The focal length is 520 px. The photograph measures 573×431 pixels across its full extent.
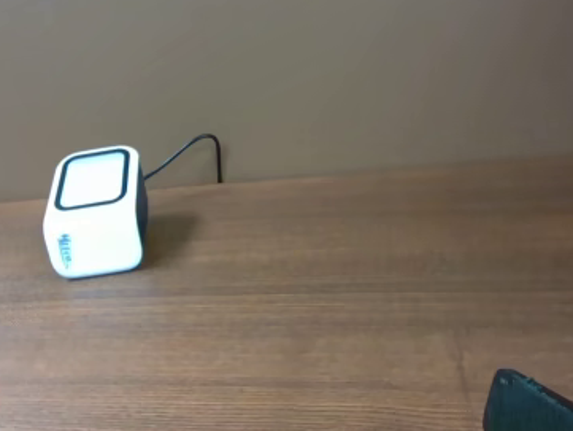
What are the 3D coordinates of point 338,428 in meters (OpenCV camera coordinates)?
(0.030, 0.125, 0.310)

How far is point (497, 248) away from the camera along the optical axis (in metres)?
0.46

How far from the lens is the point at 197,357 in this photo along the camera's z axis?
0.37 metres

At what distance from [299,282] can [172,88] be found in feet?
0.94

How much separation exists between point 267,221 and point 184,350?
0.20 metres

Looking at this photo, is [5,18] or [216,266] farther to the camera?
[5,18]

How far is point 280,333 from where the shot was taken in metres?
0.39

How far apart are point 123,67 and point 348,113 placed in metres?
0.27

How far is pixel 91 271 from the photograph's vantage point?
475 mm

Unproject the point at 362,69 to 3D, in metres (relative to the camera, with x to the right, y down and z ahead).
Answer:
(0.082, -0.159, 0.567)

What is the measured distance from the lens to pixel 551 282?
0.41 m

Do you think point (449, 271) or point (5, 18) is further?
point (5, 18)

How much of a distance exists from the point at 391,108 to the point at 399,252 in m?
0.20

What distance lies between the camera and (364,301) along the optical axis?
41.3 cm

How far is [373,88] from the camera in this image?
57.8cm

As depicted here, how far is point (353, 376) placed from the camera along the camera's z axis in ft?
1.13

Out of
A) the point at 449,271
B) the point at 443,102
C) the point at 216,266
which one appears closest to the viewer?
the point at 449,271

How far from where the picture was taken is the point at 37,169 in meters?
0.65

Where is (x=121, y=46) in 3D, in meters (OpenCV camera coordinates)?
(-0.187, -0.191, 0.564)

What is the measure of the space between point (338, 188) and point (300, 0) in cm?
20.7

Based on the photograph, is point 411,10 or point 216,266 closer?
point 216,266

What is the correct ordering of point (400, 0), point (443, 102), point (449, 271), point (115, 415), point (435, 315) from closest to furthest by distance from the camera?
point (115, 415) < point (435, 315) < point (449, 271) < point (400, 0) < point (443, 102)

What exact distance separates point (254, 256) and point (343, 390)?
0.18 metres
